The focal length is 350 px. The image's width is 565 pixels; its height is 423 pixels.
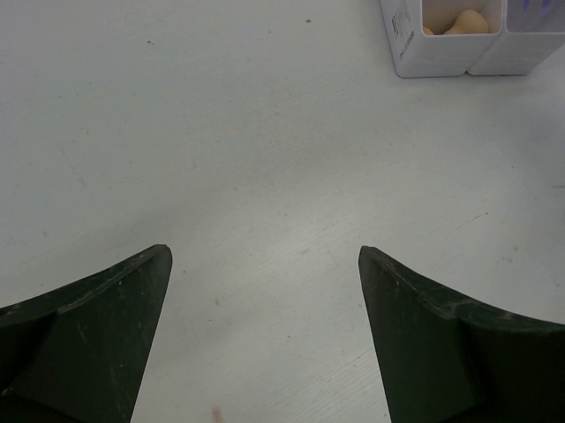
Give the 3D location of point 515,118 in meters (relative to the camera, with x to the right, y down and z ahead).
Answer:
(0.302, -0.122, 0.432)

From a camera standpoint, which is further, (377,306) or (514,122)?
(514,122)

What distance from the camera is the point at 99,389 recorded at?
0.093 m

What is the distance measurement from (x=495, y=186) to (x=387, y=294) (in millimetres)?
369

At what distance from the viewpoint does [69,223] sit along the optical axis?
35.8 cm

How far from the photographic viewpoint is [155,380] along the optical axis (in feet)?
1.051

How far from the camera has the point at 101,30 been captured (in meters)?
0.431

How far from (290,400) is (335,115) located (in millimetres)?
314

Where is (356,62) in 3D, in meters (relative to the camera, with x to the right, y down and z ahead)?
(0.103, -0.196, 0.442)

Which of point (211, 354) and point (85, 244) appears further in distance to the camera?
point (85, 244)

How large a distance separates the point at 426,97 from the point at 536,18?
155mm

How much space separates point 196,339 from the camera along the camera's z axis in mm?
333

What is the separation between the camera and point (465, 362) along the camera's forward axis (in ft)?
0.217

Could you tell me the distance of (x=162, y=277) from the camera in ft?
0.469

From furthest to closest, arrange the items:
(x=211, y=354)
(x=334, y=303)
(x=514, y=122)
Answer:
(x=514, y=122) → (x=334, y=303) → (x=211, y=354)

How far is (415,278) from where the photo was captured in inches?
4.08

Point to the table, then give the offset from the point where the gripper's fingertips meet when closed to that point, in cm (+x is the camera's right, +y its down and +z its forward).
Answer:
(222,132), offset (-5.7, -11.2, 25.1)

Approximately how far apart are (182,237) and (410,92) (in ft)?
1.076
